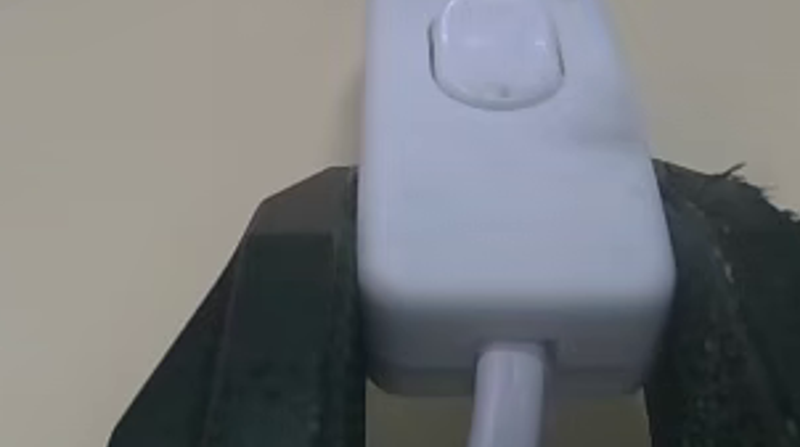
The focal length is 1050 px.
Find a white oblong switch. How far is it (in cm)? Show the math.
Location: (494, 33)
Endpoints: (433, 48), (560, 48)
Span in pixels = 560 - 433 = 127 px
True span ≈ 1.1 cm
Depth = focal length · true span / span in pixels = 1050 · 1.1 / 127 = 9.1 cm
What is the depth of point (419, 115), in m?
0.086
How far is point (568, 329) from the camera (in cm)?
7.6
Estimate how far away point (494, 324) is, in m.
0.075
